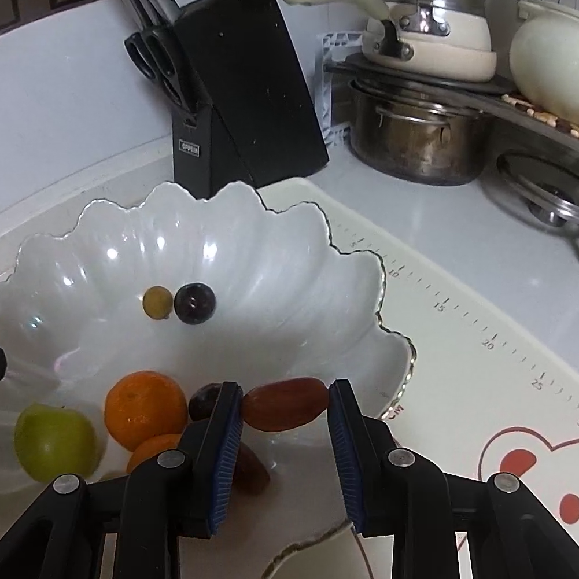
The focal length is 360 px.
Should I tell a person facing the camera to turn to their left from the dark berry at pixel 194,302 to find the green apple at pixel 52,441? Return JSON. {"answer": "no"}
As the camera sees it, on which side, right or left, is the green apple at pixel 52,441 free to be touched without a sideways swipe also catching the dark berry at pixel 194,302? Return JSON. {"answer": "left"}
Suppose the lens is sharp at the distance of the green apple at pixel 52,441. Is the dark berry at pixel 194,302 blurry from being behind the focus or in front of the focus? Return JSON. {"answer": "behind the focus"}
